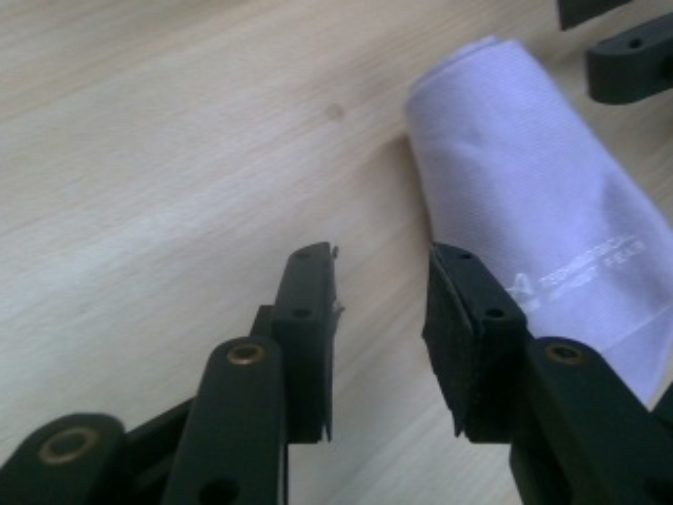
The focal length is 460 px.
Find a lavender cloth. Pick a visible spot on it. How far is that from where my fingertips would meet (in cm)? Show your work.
Where the fingertips would meet: pixel (375, 283), depth: about 11.4 cm
Lavender cloth: pixel (535, 203), depth: about 12.2 cm
Forward = object depth - fingertip depth = 12.2 - 11.4 = 0.8 cm
Right of the fingertips: about 4.4 cm
Down from the fingertips: about -2.1 cm
Straight-line distance = sqrt(forward^2 + right^2 + down^2) = sqrt(0.8^2 + 4.4^2 + (-2.1)^2) = 4.9 cm
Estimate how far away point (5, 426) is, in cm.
10.4
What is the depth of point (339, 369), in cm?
13.4
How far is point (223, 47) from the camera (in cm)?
13.9
